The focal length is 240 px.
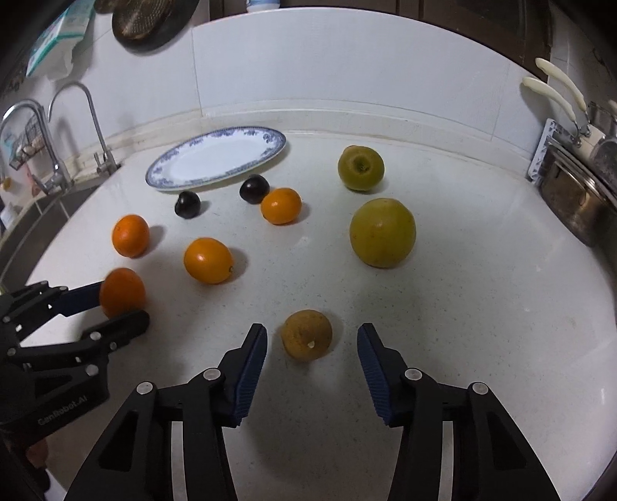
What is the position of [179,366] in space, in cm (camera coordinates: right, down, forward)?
(-8.2, 6.3, 12.1)

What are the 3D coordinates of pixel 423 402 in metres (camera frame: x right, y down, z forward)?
(0.035, 0.043, 0.059)

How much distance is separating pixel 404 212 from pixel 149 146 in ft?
1.785

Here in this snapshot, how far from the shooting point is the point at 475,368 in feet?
0.386

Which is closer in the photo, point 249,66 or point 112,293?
point 112,293

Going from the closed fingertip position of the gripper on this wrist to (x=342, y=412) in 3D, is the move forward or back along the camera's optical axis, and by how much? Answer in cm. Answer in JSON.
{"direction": "back", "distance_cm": 2.1}

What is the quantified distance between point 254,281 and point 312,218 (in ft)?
0.267

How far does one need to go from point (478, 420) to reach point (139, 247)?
0.811 ft

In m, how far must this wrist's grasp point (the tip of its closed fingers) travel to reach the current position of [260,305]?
0.043

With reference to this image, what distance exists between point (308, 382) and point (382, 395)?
58 millimetres

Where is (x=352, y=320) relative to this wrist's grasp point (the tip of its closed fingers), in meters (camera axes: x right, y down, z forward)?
(0.024, -0.002, 0.016)

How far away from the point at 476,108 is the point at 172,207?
0.517 m

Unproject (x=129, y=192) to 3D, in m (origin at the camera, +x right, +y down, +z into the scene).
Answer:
(-0.273, -0.109, 0.265)

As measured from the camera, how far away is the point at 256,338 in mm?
102

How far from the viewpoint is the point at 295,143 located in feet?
1.100

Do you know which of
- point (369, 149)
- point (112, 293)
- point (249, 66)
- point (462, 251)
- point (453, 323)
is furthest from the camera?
point (249, 66)

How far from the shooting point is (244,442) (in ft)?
0.313

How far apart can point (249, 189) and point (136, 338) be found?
0.163 m

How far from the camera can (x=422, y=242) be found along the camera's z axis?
0.634 feet

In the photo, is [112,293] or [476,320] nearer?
[112,293]

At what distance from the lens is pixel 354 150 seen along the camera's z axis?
8.52 inches

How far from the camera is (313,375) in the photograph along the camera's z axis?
0.123 metres

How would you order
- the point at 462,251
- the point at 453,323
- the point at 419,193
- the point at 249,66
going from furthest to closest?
the point at 249,66
the point at 419,193
the point at 462,251
the point at 453,323

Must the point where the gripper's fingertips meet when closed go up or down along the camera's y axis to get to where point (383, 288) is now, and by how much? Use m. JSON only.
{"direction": "up", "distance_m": 0.020}

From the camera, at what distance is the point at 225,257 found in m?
0.152

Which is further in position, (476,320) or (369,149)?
(369,149)

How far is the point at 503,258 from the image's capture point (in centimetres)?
18.2
